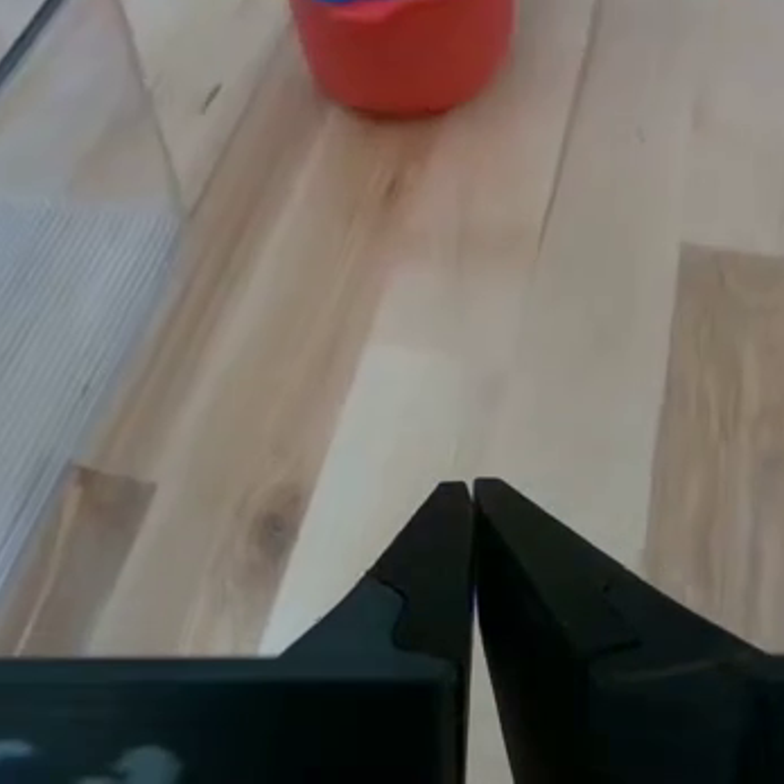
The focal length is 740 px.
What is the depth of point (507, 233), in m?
0.236
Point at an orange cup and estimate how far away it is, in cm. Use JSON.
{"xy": [405, 50], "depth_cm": 23.3}
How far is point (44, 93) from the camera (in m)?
0.292
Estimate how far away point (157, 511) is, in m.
0.198
